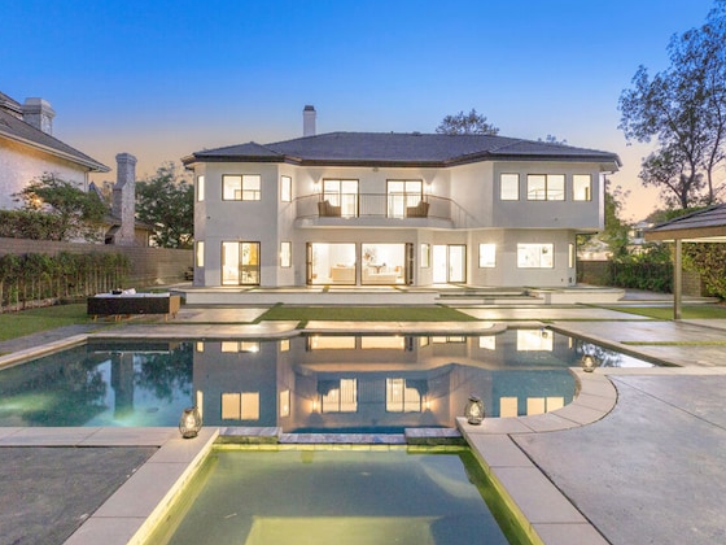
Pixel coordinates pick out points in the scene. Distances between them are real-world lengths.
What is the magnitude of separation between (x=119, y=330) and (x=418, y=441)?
8.22m

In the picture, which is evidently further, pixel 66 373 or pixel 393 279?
pixel 393 279

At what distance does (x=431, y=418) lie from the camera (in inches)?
196

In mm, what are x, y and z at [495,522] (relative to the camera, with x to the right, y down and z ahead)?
(892, 1669, 2900)

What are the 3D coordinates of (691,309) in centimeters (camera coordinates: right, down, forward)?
(1067, 119, 1389)

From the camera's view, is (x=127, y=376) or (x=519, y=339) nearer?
(x=127, y=376)

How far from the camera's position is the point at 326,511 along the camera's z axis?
3.08m

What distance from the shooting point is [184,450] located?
3711 mm

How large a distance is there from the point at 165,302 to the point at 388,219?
9513mm

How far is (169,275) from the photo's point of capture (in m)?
23.8

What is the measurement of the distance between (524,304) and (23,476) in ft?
47.8

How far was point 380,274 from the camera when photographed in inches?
838

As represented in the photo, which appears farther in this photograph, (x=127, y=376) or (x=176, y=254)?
(x=176, y=254)

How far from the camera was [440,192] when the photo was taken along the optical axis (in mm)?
19556

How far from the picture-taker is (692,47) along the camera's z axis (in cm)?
2298

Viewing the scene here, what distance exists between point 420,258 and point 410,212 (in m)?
2.14

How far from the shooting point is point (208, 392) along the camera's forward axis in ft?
19.6

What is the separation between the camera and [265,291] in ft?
52.3

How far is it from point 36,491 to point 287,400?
292cm

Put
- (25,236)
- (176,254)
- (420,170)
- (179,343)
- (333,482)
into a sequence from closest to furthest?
1. (333,482)
2. (179,343)
3. (25,236)
4. (420,170)
5. (176,254)

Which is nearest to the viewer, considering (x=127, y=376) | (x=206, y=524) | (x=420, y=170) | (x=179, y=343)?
(x=206, y=524)

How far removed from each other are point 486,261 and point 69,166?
19.7 meters

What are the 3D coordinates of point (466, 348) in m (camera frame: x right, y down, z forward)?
(2.05, 1.50, 8.59)
